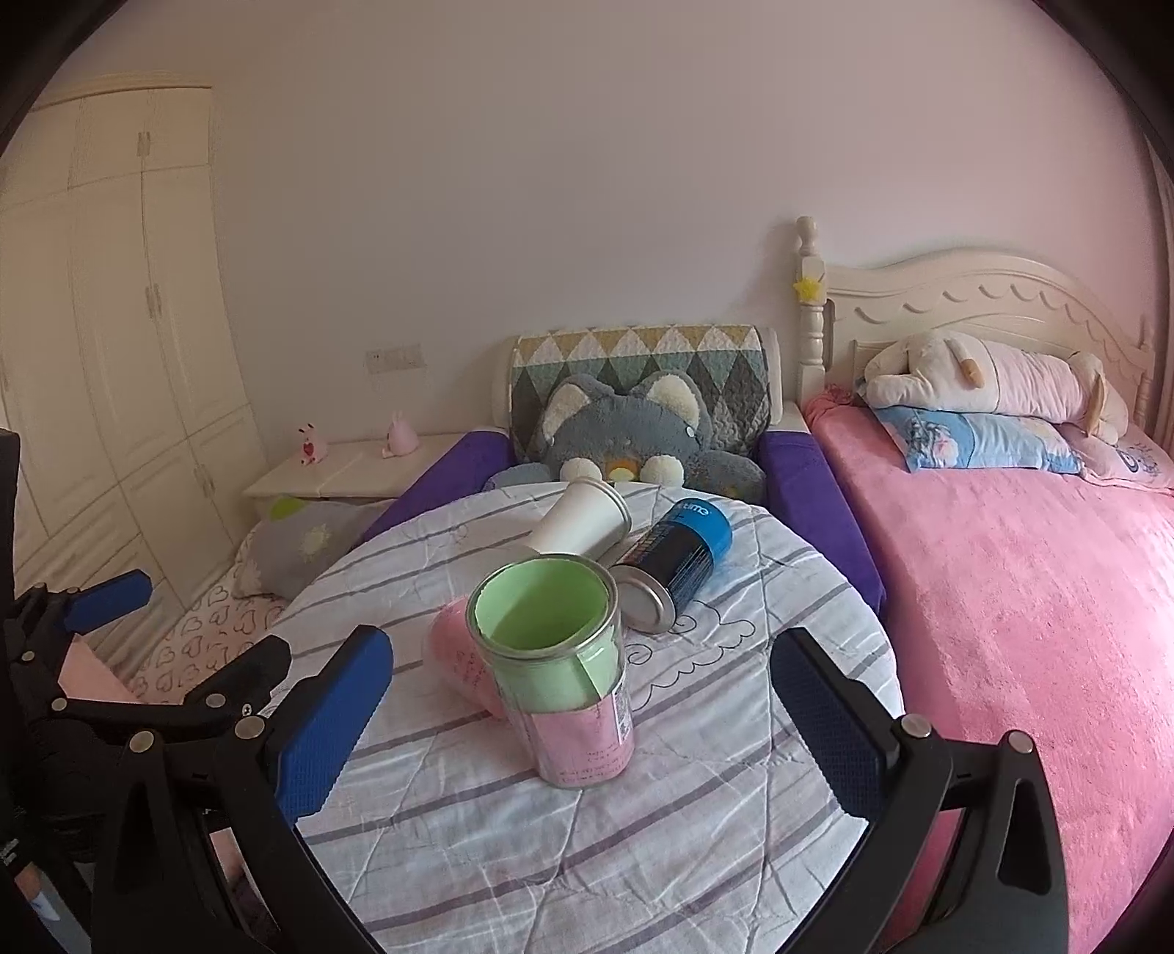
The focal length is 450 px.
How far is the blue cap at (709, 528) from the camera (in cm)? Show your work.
Real size ≈ 5.8 cm
Opposite edges: (677, 502), (730, 545)
Size in pixels = √((730 − 677)² + (545 − 502)²) = 68 px
Depth = focal length × real size / size in pixels = 450 × 5.8 / 68 = 38.4 cm
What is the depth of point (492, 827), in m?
0.208
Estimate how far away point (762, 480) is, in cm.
84.3
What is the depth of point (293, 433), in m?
1.709
